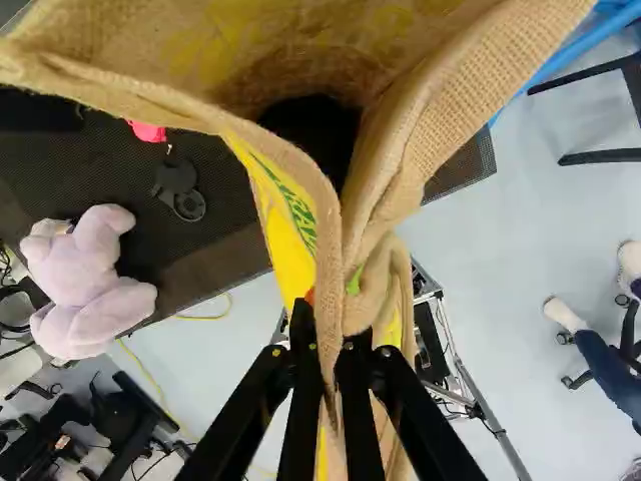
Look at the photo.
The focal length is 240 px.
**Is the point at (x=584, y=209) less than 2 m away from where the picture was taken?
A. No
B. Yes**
B

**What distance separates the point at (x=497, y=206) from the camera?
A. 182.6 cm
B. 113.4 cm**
B

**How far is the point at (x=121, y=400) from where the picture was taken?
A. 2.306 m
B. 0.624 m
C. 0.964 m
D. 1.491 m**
D

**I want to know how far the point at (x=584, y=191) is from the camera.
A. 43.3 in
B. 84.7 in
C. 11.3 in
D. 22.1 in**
A

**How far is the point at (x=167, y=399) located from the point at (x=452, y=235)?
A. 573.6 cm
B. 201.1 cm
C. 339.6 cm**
B

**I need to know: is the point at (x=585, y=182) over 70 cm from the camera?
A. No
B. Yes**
B

